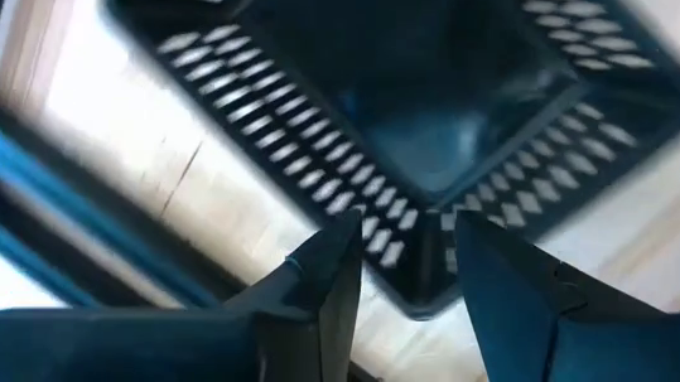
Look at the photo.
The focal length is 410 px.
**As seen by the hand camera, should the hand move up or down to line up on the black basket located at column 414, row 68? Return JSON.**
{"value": "up"}

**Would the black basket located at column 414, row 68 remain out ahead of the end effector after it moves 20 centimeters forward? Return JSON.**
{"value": false}

